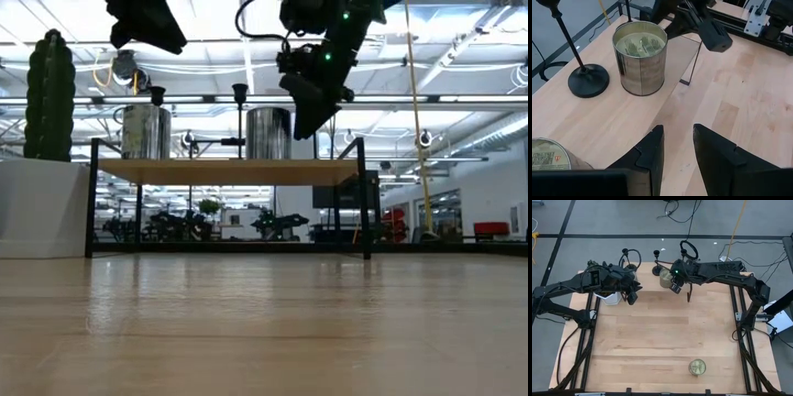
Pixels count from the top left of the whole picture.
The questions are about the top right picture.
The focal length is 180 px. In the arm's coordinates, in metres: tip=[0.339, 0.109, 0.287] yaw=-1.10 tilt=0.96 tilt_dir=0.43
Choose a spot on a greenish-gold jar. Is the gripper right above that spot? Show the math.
Greenish-gold jar: at (640, 56)
Where the gripper would land: (656, 193)
Gap right in the picture ≈ -0.034 m
Gap up in the picture ≈ 0.129 m
Picture right, in the arm's axes = (cos(yaw), sin(yaw)) = (cos(-1.10), sin(-1.10)) = (0.454, -0.891)
Picture up, in the arm's axes = (-sin(yaw), cos(yaw)) = (0.891, 0.454)
Move = gap right × picture right + gap up × picture up = -0.034 × (0.454, -0.891) + 0.129 × (0.891, 0.454) = (0.100, 0.089) m
Goal = tip + move = (0.339, 0.109) + (0.100, 0.089) = (0.439, 0.198) m
Length of the move = √(0.100² + 0.089²) = 0.134 m
Lined up (within 0.02 m)? 0.134 ≥ 0.02, so no
